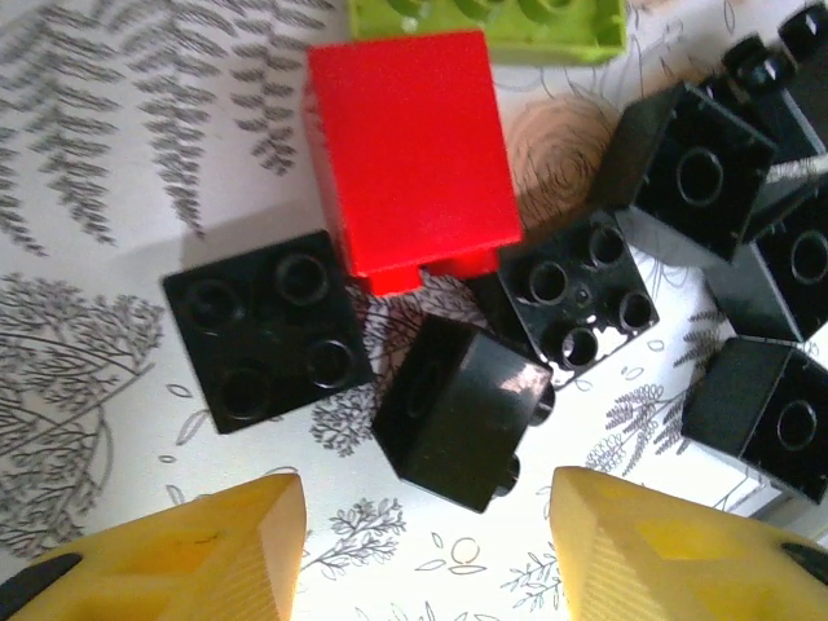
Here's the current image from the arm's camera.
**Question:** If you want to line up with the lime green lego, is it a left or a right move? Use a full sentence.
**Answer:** The lime green lego is positioned to the gripper's right.

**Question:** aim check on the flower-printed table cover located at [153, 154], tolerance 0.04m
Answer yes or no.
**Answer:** no

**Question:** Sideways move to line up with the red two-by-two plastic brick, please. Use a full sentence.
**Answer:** Compared with the fingertips, the red two-by-two plastic brick sits off to the side by 0.004m to the left.

